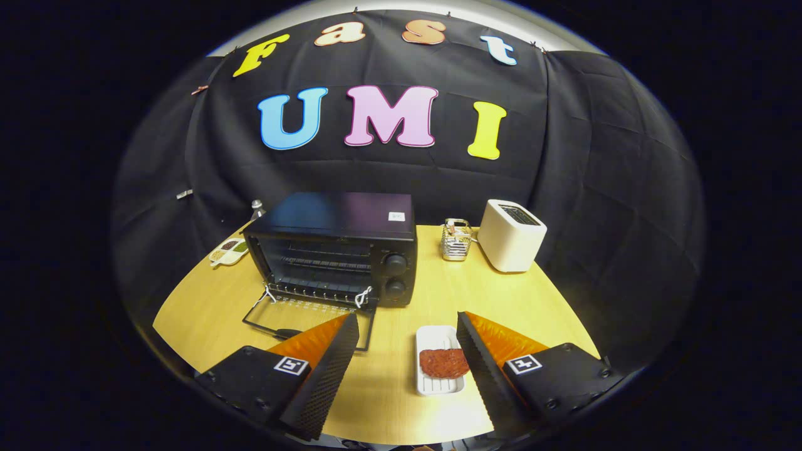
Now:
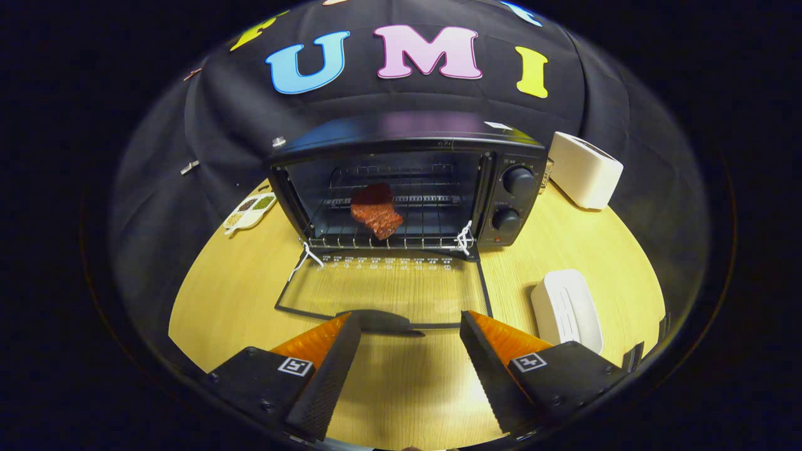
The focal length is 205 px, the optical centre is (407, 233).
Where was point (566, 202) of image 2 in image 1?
[486, 265]
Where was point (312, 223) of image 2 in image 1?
[273, 273]
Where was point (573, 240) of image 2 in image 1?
[477, 300]
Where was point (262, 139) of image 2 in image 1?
[247, 188]
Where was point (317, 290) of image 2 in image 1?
[271, 317]
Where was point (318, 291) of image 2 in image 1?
[272, 318]
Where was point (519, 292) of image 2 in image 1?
[408, 337]
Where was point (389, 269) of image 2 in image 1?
[315, 310]
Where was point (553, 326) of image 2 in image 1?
[417, 363]
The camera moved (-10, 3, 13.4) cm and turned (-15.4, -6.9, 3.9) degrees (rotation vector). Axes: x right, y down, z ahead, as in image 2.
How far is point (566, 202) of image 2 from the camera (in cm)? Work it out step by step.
Match in image 1: (486, 265)
Lens distortion: too large to triangulate
Depth ~ 38.7 cm
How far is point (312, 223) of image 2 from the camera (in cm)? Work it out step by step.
Match in image 1: (273, 273)
Lens distortion: too large to triangulate
Depth ~ 28.7 cm
